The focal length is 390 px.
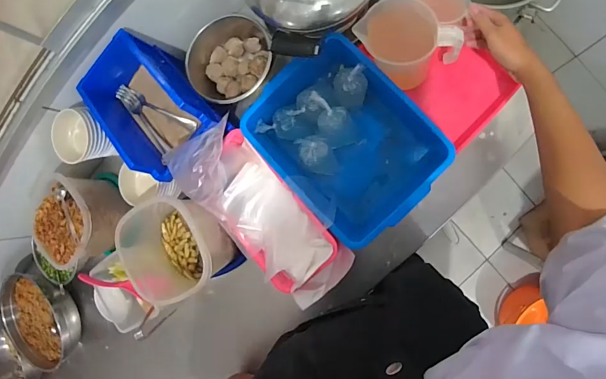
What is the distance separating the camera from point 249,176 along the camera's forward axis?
2.251 feet

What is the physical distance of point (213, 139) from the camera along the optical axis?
0.62 metres

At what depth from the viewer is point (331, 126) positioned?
2.150 feet

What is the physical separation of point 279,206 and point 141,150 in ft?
0.83

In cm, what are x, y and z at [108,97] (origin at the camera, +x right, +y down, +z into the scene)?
(-35.6, -15.9, 63.5)

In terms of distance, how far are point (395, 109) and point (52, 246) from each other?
0.72 metres

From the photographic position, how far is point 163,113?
2.192 feet

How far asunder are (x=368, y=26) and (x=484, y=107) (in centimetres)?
28.0

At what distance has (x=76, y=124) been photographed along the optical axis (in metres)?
0.62

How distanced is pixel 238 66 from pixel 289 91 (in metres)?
0.13

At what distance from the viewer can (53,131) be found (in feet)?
1.95

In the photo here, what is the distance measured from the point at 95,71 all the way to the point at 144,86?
11.0 cm

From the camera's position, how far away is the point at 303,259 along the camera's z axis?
2.145 feet

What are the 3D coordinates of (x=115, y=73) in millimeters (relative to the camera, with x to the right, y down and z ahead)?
(-338, -199, 621)

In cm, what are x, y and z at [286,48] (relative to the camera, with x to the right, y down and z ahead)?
(-2.8, -22.9, 61.0)

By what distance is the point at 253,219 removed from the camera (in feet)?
2.20

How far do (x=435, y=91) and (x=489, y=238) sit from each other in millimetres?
984

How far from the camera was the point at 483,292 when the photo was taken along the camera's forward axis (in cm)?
144.9
